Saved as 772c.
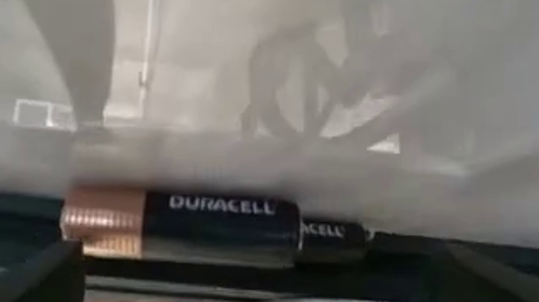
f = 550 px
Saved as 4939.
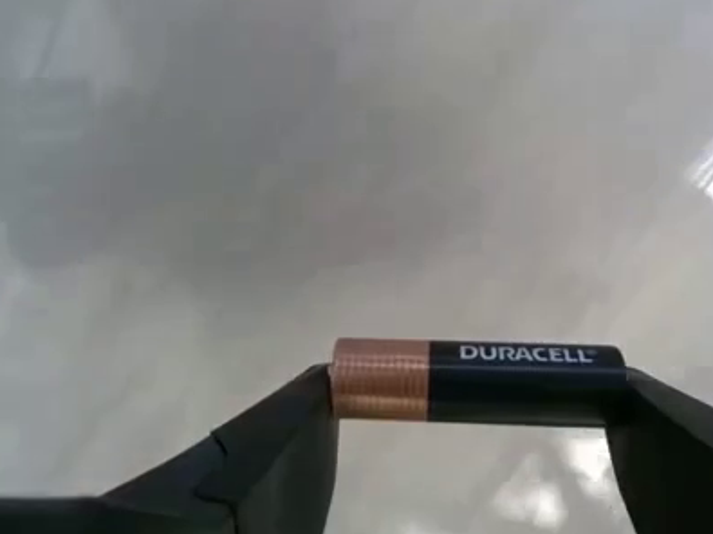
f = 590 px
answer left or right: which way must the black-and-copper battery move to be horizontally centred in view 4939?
left
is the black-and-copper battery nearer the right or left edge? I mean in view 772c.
left
